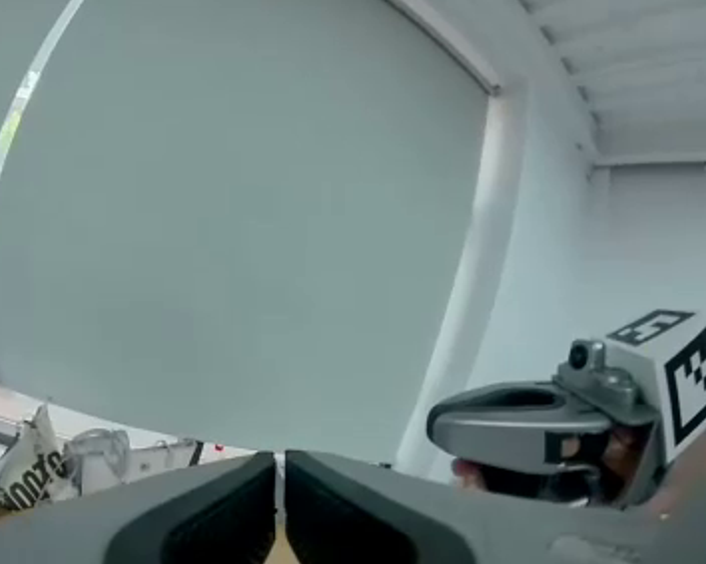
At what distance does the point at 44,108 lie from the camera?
1.718ft

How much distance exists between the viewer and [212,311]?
84.9 centimetres

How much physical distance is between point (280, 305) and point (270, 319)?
0.187ft

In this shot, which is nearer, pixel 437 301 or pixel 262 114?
pixel 262 114

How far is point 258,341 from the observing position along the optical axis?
36.68 inches

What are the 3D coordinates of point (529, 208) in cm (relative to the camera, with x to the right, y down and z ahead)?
(84.3, -35.2, 137.3)

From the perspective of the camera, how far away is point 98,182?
64.5 cm

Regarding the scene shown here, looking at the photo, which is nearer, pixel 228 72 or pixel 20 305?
pixel 20 305

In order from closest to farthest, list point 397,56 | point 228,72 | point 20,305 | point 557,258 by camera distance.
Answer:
point 20,305 → point 228,72 → point 397,56 → point 557,258

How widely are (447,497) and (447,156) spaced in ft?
4.776

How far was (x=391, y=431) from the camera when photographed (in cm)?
127.2

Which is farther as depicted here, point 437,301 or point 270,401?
point 437,301

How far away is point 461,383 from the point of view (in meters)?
1.246

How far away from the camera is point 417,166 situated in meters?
1.229

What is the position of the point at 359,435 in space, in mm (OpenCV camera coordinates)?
(47, 643, 1181)

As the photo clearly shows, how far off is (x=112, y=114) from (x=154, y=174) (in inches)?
9.10

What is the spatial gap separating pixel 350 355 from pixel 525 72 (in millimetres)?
1737

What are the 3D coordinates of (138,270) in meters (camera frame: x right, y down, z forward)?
(-0.613, -0.044, 0.728)

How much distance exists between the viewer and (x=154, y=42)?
0.672 metres

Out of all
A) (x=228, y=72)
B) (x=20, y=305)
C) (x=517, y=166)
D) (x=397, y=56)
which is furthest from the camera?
(x=517, y=166)

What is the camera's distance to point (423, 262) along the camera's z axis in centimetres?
127.5

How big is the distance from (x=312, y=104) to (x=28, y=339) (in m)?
1.199

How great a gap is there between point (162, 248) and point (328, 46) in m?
0.946
